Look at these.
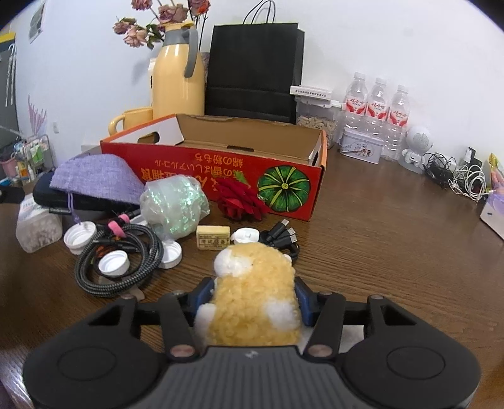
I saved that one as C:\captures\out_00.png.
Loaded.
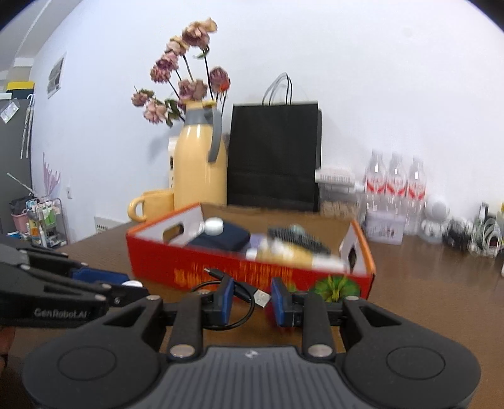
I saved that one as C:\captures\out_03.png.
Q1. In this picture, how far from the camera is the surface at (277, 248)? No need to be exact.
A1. 269 mm

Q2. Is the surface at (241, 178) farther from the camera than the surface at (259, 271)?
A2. yes

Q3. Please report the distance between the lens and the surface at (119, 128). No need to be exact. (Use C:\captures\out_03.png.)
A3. 930 mm

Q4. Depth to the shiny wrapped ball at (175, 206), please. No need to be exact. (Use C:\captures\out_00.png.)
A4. 203 mm

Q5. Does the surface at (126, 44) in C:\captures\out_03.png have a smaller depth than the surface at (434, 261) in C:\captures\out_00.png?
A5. no

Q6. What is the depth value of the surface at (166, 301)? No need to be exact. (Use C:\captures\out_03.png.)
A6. 274 mm

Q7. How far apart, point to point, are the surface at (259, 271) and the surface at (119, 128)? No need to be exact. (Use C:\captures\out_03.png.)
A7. 1077 mm

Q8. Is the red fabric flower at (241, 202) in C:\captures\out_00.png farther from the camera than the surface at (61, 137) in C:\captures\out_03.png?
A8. no

